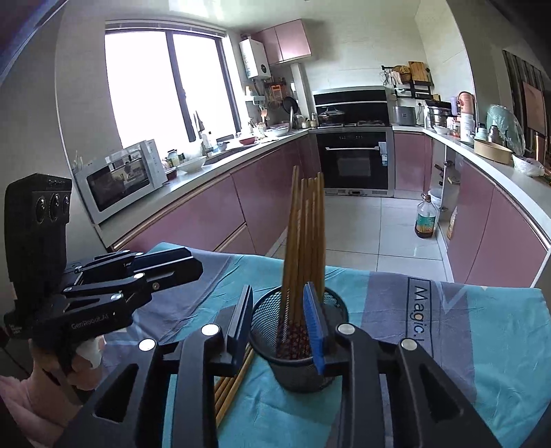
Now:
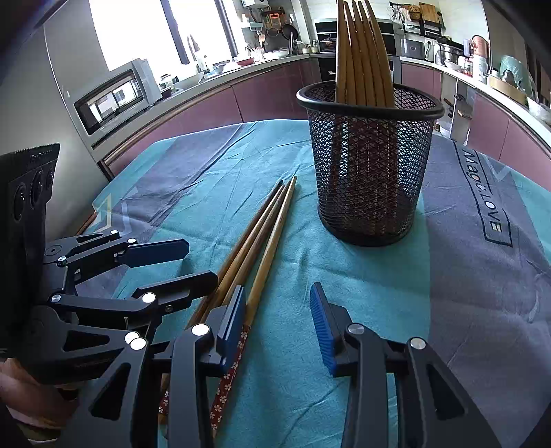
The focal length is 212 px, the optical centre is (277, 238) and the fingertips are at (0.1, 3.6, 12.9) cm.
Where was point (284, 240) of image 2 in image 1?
[247, 382]
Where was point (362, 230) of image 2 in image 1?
[293, 386]
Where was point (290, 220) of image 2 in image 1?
[253, 368]
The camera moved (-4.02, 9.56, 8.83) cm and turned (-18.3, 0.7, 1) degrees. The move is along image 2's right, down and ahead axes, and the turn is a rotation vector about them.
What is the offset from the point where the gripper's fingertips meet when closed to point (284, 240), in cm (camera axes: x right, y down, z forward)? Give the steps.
Match in image 1: (247, 382)
Lens distortion: too large to triangulate
Estimated depth ≈ 15.9 cm
Right of the camera = (x - centre x) * depth / focal length = (284 - 277) * 15.9 / 212 = 0.5 cm
Down from the camera = (y - centre y) * depth / focal length = (240 - 238) * 15.9 / 212 = 0.1 cm
Offset = (right, down, depth) - fingertips = (0.5, 0.1, 15.9) - (0.1, 3.6, 12.9) = (0.4, -3.5, 3.0) cm
Between the fingers? no
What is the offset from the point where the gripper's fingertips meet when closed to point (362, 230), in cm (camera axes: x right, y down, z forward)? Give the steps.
Match in image 1: (293, 386)
Lens distortion: noticeable, but triangulation still works here
With the camera's turn undone = (293, 386) rotated by (18.3, -0.7, -1) degrees = (290, 301)
Shift in x = 290 - 362 = -72 px
Pixels from centre = 290 - 277 = 13 px
Depth = (focal length * move right - pixels from centre * move ahead) / shift = (212 * (-4.02) - 13 * 8.83) / (-72) = (-852.24 - 114.79) / (-72) = -967.03 / (-72) = 13.4 cm
Right of the camera ≈ 5.7 cm
Down from the camera ≈ -0.5 cm
Offset = (right, down, depth) - fingertips = (5.7, -0.5, 13.4) - (0.1, 3.6, 12.9) = (5.6, -4.1, 0.5) cm
Between the fingers? no
